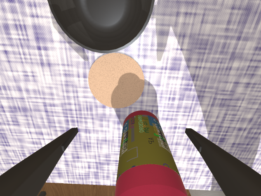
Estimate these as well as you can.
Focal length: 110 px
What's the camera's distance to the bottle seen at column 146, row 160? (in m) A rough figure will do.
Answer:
0.11
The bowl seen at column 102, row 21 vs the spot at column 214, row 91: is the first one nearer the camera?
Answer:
Yes.
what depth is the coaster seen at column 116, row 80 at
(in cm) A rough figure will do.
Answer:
18
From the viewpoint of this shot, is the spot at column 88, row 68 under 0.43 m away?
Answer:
Yes.
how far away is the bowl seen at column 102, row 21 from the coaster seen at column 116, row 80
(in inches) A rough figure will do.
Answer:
3
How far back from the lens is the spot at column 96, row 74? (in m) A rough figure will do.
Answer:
0.18
